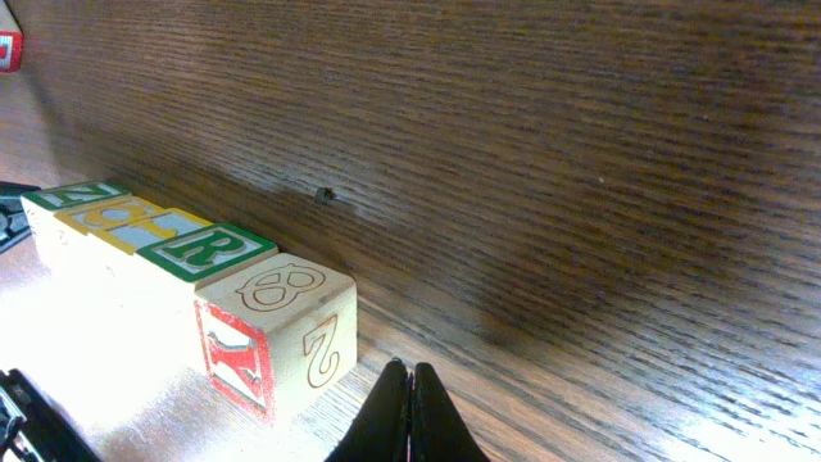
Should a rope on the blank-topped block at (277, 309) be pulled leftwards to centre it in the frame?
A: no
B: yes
A
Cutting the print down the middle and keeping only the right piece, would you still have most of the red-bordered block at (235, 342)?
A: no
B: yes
A
